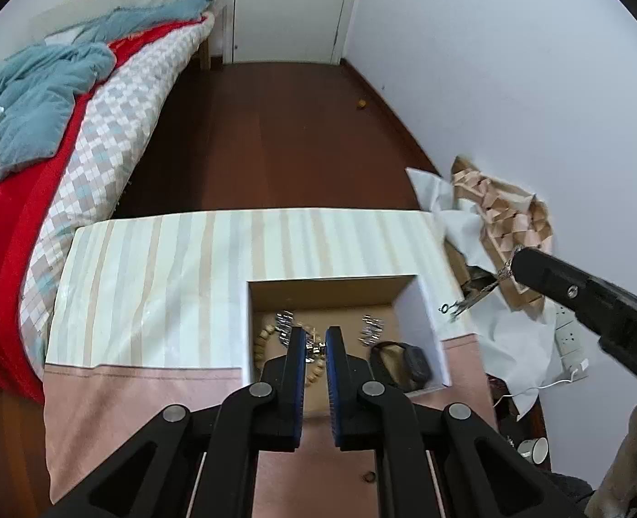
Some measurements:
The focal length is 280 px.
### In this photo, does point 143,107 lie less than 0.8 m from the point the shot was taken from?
yes

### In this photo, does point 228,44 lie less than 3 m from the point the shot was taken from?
yes

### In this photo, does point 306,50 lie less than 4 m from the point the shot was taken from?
yes

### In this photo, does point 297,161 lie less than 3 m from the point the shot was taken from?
yes

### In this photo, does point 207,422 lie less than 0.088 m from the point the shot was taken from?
yes

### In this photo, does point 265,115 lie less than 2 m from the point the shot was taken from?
yes

